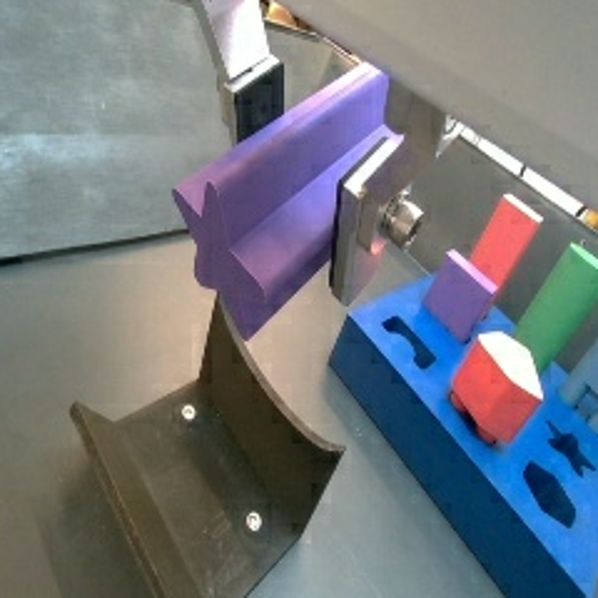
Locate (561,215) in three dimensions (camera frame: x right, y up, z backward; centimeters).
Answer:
(34.2, 8.1, -51.5)

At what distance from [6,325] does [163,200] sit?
181 millimetres

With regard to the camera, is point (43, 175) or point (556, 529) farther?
point (43, 175)

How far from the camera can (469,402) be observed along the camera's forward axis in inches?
12.58

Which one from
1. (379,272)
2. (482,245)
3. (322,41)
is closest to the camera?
(482,245)

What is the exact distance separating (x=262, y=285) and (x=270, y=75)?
60 mm

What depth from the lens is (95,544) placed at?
0.708ft

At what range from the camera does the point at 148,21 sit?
1.396 feet

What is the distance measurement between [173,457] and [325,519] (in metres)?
0.11

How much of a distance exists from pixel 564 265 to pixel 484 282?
0.263 feet

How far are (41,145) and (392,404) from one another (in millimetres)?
357

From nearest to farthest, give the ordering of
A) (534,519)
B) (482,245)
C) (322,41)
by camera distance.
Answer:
(534,519) < (482,245) < (322,41)

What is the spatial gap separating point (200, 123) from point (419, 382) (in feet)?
1.08

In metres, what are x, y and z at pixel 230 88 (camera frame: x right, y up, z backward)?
(-0.025, 0.057, -0.139)

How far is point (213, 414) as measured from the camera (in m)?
0.29

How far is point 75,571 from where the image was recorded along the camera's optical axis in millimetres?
204

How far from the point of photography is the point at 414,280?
578 millimetres

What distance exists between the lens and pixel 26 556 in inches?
7.88

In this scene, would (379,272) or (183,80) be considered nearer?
(183,80)

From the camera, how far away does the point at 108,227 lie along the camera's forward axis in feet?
1.22

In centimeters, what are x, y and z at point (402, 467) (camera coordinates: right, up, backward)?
(9.0, -11.0, -34.1)

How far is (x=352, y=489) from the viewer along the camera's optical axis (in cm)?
30.6

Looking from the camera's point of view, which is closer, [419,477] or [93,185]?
[419,477]
